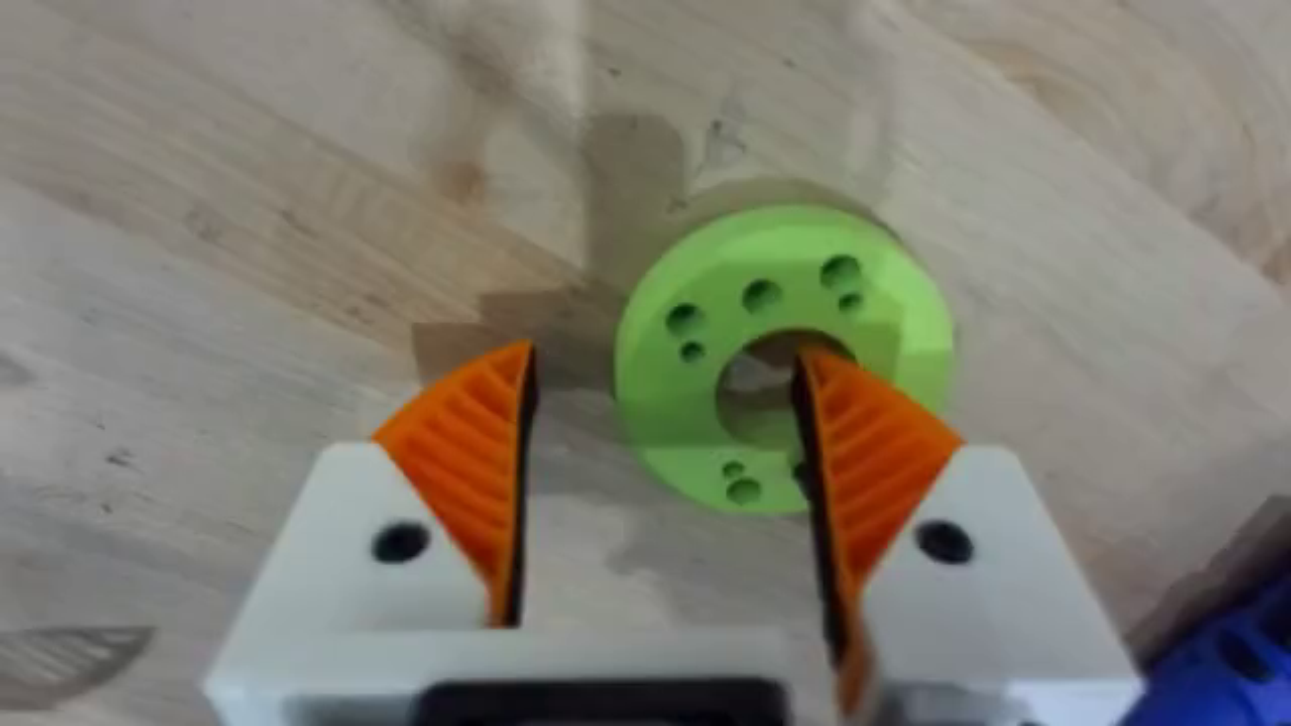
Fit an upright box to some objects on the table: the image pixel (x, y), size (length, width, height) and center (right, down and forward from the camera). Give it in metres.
green ring: [735, 281]; [0.086, 0.080, 0.020]; [0.032, -0.002, 0.197] m

